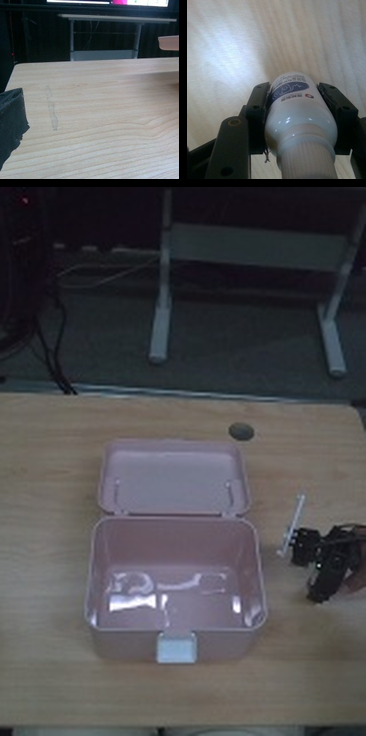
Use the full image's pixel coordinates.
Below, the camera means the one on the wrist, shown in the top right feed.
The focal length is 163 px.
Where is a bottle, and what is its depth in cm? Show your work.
Location: (299, 112)
Edges: (265, 125), (336, 125)
Apparent span = 336 - 265 = 71 px
Actual span: about 3.2 cm
Depth = focal length * actual span / apparent span = 163 * 3.2 / 71 = 7.3 cm
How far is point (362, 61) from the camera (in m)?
0.121
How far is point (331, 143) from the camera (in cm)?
7.0
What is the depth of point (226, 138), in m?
0.062
